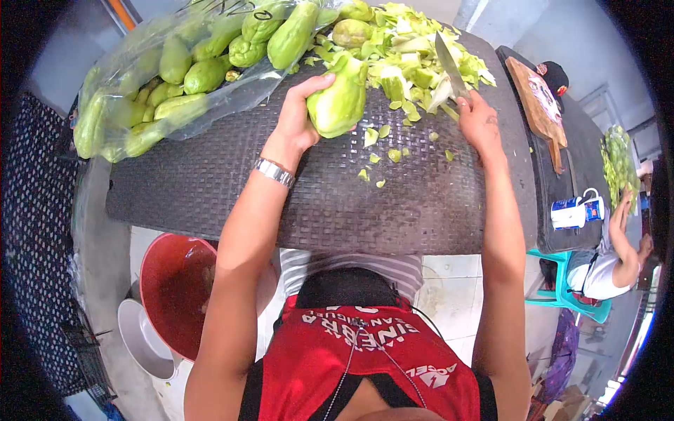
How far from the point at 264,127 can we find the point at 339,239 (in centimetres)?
26.3

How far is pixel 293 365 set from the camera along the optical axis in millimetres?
182

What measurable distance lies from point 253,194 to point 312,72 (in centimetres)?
31.3

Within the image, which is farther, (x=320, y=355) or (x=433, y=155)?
(x=433, y=155)

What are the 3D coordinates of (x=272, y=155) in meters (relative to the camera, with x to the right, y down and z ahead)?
(-0.092, -0.079, 0.301)

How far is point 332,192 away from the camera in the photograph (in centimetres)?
37.8

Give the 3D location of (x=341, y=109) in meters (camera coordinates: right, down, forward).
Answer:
(0.009, -0.135, 0.273)

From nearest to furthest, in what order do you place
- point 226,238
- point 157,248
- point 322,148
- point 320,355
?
point 320,355 < point 226,238 < point 322,148 < point 157,248

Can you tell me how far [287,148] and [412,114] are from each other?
0.889 feet

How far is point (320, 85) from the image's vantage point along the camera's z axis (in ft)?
0.871

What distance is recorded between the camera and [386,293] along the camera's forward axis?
0.481 meters

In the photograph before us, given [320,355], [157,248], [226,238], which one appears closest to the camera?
[320,355]

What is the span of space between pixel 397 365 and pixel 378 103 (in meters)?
0.448

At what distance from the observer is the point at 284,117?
28.6cm

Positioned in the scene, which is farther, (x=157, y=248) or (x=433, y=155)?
(x=157, y=248)

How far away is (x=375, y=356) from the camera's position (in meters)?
0.215

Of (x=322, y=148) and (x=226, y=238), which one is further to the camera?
(x=322, y=148)

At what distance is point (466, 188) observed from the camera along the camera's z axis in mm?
383

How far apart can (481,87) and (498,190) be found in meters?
0.357

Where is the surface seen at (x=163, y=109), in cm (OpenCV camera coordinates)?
(-36.0, -20.9, 30.8)

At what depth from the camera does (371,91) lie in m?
0.405

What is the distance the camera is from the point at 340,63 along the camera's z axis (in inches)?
11.37

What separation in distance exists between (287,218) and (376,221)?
15.2 centimetres
